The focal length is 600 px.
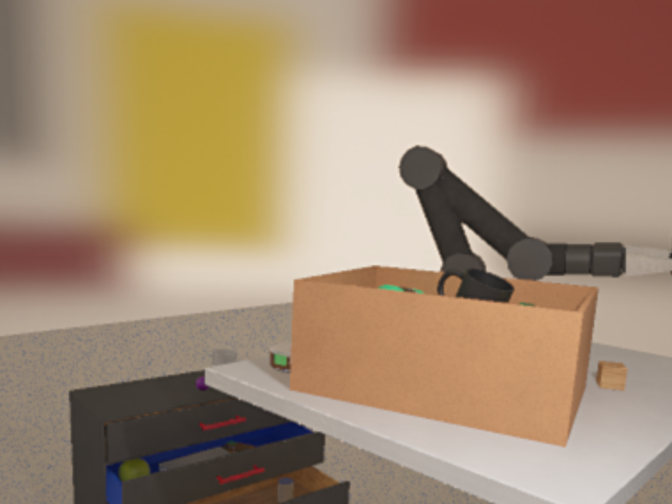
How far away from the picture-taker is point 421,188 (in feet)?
4.054

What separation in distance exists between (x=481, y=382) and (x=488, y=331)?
0.226ft

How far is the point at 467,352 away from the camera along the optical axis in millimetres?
763

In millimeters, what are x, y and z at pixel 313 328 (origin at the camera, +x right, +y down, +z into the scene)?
(-31, 113, 866)

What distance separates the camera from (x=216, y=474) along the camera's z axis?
4.916ft

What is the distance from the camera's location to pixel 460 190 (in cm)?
123.6

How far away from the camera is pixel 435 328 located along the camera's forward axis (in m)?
0.781

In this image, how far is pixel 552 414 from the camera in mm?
716

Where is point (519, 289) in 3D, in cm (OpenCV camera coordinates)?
(31.5, 6.5, 101.5)

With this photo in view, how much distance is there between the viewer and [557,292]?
38.83 inches

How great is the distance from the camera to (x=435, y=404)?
78.6 centimetres

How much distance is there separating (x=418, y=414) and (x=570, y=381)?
0.677ft

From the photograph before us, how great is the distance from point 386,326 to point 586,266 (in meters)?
0.558

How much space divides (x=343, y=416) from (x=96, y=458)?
37.54 inches

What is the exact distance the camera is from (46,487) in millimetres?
2189

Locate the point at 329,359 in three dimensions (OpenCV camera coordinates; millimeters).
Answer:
(-8, 158, 857)

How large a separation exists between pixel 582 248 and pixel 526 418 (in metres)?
0.555
